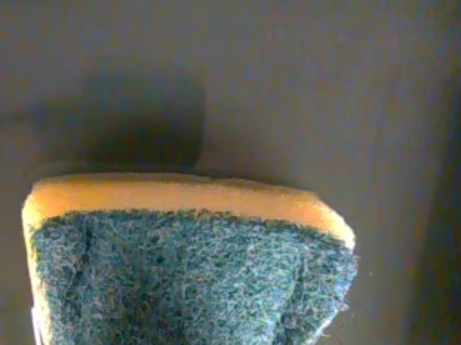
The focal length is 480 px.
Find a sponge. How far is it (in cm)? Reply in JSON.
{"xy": [191, 268], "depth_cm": 7.5}
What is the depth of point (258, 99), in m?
0.094
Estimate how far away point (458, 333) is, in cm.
10.7
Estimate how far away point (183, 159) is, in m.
0.095
